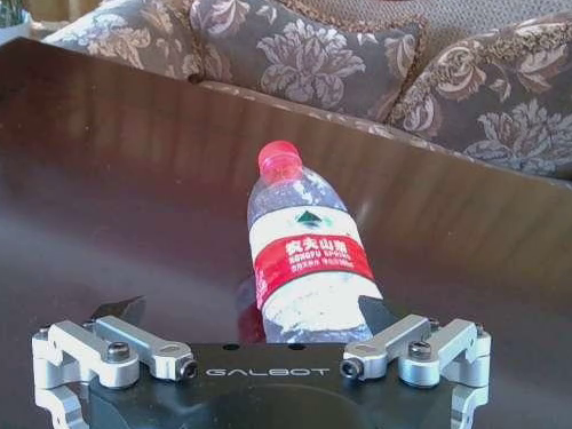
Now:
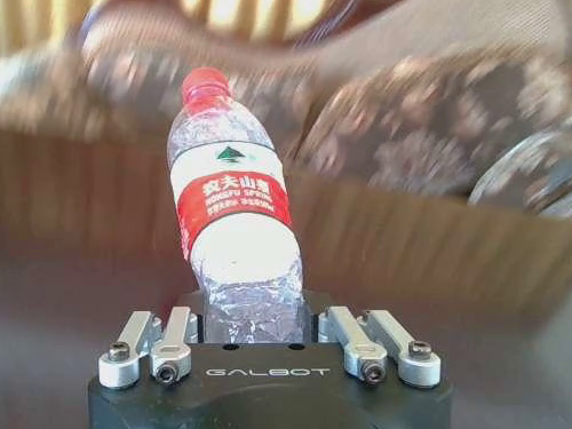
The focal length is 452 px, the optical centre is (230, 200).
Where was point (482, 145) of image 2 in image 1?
out of view
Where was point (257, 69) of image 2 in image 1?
[363, 15]
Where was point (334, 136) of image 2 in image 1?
[436, 95]
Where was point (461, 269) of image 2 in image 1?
[548, 256]
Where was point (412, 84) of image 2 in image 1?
[535, 47]
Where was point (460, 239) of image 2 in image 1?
[554, 225]
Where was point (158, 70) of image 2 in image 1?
[259, 8]
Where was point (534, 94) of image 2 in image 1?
out of view
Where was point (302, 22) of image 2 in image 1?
out of view
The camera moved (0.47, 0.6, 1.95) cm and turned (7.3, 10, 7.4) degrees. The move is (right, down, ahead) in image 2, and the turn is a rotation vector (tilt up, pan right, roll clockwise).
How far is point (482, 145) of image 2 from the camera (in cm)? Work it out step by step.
Same point in image 1: out of view, so can't triangulate
Estimated depth ≈ 133.8 cm
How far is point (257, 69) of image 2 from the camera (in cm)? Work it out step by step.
Same point in image 1: (363, 15)
Lens distortion: small
Without the rotation = (363, 15) rotated by (-7.3, -10, -7.4) degrees = (258, 74)
Disparity in y = 74 − 69 = 5 px, too small to triangulate
Estimated depth ≈ 143.5 cm
